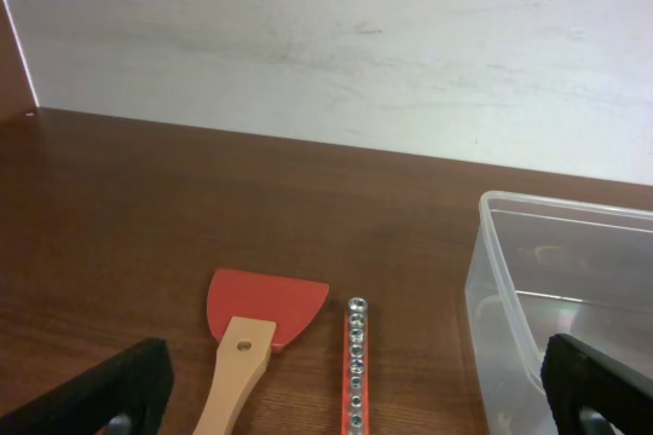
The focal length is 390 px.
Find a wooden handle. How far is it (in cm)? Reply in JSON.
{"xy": [244, 344], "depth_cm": 27.5}
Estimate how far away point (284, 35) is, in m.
0.545
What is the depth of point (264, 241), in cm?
39.9
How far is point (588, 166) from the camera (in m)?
0.614
